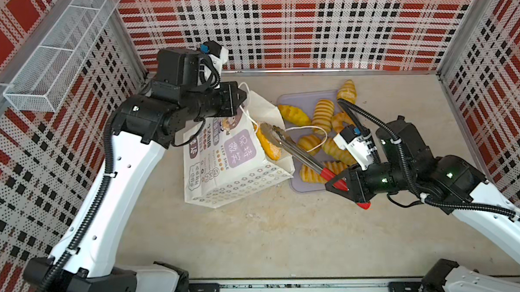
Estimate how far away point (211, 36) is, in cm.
115.7
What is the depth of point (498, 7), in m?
0.96
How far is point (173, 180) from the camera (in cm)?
94.7
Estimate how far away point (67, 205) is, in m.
0.84
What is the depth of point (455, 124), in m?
1.07
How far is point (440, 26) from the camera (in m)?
1.12
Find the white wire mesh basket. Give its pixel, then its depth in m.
(42, 82), 0.693 m
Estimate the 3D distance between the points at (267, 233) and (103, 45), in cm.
77.8
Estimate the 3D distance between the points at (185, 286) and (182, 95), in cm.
42.9
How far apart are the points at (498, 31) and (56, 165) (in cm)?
129.6
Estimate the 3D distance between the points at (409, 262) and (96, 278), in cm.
72.2
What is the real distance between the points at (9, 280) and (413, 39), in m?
1.32
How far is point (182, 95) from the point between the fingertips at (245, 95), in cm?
18.4
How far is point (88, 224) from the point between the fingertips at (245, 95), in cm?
38.1
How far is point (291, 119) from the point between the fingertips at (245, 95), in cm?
39.3
